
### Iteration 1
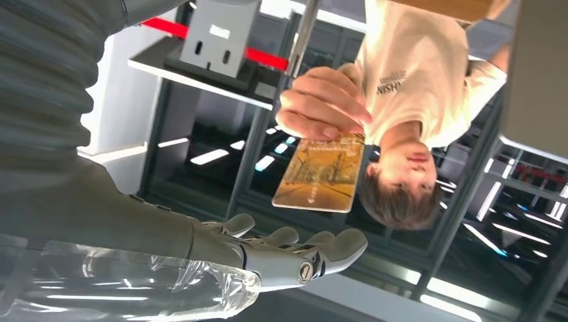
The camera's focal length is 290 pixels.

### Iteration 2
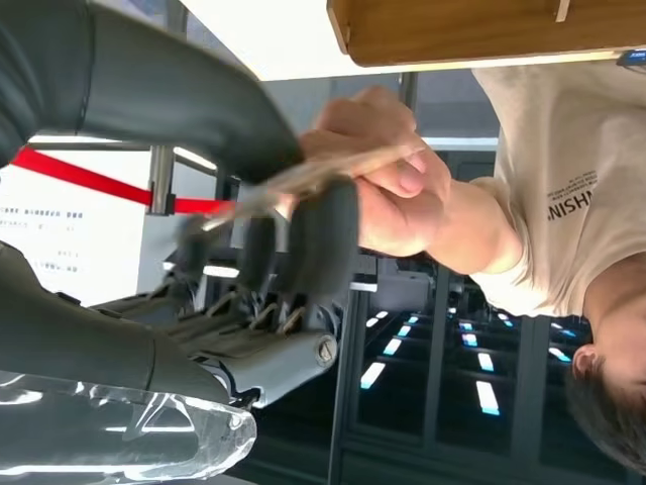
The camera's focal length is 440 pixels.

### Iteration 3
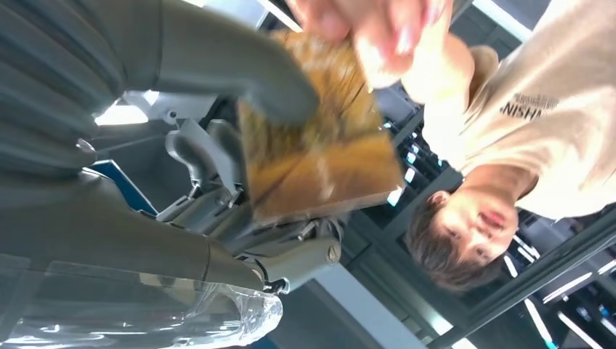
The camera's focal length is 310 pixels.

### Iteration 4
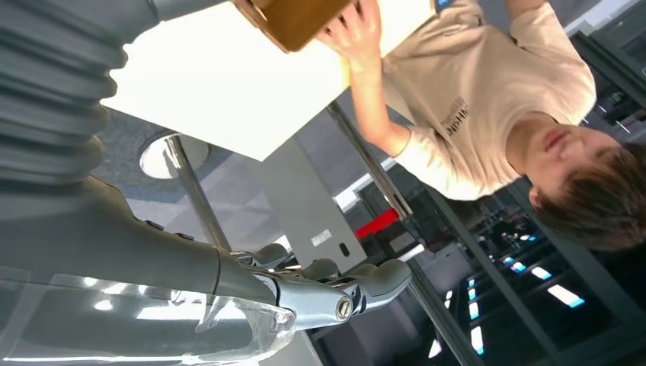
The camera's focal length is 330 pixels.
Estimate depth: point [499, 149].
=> 73.8 cm
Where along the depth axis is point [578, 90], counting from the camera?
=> 70.8 cm
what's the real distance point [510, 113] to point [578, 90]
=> 14.7 cm
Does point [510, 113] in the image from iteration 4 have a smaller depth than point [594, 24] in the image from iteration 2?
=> no
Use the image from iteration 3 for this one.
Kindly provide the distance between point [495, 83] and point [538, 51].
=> 8.7 cm
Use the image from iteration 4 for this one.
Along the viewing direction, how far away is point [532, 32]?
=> 74.1 cm
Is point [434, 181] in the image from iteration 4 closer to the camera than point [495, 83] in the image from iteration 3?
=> no
